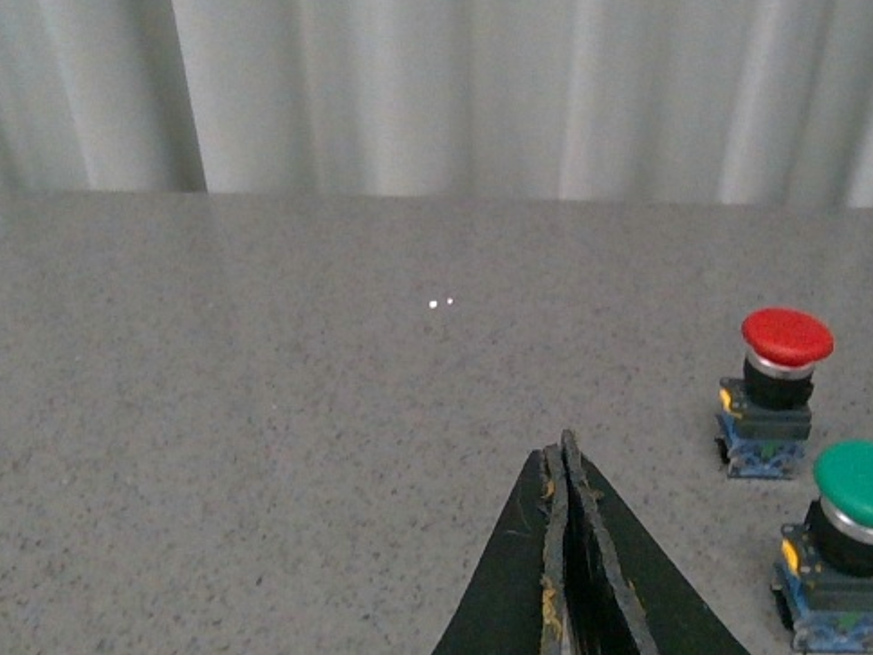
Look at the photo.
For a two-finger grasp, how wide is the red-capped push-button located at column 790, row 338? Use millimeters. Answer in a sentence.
A gripper closing on the red-capped push-button located at column 790, row 338 needs an opening of about 36 mm.
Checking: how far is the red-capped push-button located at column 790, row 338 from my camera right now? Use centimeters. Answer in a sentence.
The z-distance from the camera to the red-capped push-button located at column 790, row 338 is 30.8 cm.
